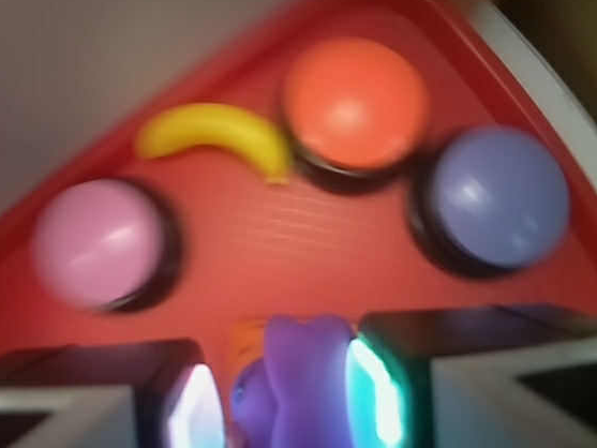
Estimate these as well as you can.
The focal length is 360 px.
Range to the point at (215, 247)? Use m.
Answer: 0.216 meters.
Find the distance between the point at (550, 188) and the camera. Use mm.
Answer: 179 millimeters.
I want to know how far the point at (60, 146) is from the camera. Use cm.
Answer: 22.7 centimeters.
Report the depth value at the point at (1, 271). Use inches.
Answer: 8.5 inches.
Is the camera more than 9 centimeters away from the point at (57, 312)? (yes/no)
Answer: Yes.
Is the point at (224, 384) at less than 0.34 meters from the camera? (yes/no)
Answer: Yes.
